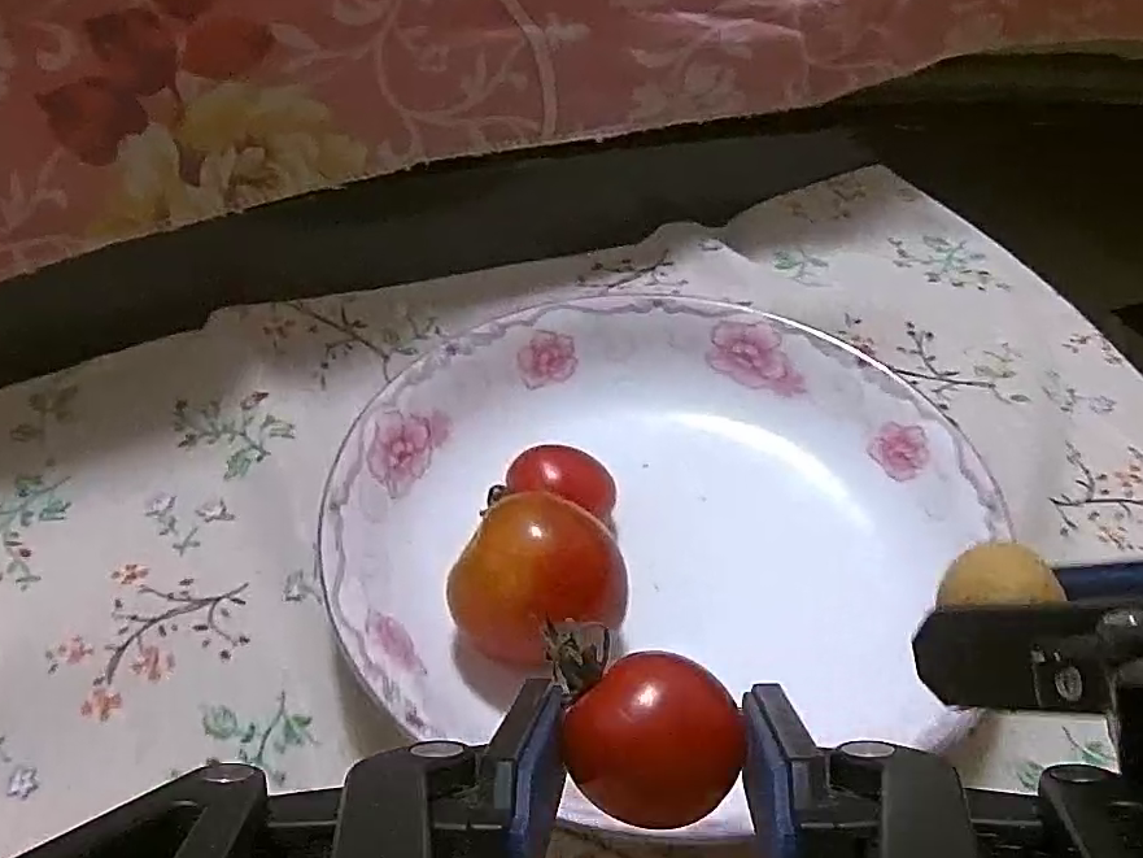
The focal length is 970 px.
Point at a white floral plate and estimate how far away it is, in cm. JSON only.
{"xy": [798, 497], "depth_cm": 29.3}
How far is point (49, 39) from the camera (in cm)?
23.8
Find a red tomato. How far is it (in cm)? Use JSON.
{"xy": [654, 743], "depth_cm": 13.5}
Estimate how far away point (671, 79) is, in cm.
34.6
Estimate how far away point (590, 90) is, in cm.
33.6
